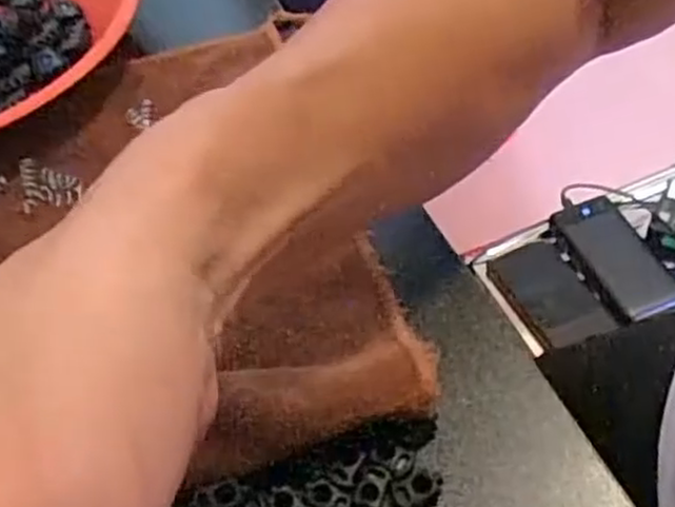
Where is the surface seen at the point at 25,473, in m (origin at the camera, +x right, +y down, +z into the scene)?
(-0.044, 0.031, 0.114)

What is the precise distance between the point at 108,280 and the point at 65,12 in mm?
322

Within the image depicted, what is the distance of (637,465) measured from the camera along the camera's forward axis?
51.4 cm

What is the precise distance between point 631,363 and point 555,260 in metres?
0.309

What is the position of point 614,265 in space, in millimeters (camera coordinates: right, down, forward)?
(285, 12, 798)

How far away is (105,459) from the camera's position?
0.394 ft

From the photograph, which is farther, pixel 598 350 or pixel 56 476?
pixel 598 350

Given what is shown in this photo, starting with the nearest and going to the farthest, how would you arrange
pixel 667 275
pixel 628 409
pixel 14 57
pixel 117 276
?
pixel 117 276 < pixel 14 57 < pixel 628 409 < pixel 667 275

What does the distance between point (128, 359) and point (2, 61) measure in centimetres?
30.4

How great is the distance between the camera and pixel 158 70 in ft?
1.284

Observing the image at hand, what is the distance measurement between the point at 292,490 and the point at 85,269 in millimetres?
125

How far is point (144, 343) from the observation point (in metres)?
0.138

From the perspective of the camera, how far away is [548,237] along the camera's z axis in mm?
851

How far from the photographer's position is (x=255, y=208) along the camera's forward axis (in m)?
0.183

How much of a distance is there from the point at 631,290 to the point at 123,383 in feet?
2.390

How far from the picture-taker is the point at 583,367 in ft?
1.753

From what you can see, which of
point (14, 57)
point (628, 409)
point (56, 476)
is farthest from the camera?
point (628, 409)

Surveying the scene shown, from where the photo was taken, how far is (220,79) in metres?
0.393

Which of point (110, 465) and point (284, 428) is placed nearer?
point (110, 465)

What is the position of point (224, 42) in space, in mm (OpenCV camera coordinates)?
(-57, -106, 401)

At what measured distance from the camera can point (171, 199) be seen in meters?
0.161

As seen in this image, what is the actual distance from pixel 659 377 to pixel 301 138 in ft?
1.341

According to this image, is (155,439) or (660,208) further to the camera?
(660,208)
